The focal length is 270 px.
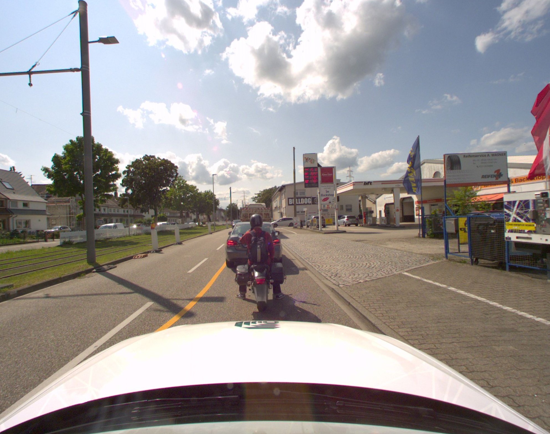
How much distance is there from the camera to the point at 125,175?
39.4 m

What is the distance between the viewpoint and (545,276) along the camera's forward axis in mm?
6050

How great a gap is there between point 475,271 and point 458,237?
1765 mm

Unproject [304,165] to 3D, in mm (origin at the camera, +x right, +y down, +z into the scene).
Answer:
(2607, -4816, 25803)

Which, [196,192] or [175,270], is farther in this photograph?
[196,192]

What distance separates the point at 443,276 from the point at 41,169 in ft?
94.7

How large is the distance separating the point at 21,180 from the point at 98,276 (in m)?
47.5

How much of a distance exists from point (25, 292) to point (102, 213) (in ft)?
196

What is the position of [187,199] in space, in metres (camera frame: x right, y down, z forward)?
(-19.16, -3.81, 56.84)

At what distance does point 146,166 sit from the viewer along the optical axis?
38791mm

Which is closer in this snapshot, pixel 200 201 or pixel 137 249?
pixel 137 249

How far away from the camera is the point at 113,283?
6.69m

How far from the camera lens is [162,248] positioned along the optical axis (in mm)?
15752

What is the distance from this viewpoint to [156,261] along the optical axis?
10.7m

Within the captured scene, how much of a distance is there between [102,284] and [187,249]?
312 inches

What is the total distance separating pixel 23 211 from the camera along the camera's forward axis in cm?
3590

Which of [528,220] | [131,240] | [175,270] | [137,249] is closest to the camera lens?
[528,220]

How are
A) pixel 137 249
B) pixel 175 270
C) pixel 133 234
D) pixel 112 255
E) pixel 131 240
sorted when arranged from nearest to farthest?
pixel 175 270, pixel 112 255, pixel 137 249, pixel 131 240, pixel 133 234

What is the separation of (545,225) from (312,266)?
16.8 feet

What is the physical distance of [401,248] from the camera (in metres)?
11.7

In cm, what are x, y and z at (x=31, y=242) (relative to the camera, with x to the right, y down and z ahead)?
(-2531, 260, 2590)

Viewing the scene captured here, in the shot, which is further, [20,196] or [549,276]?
[20,196]

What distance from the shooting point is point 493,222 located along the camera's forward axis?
722 cm
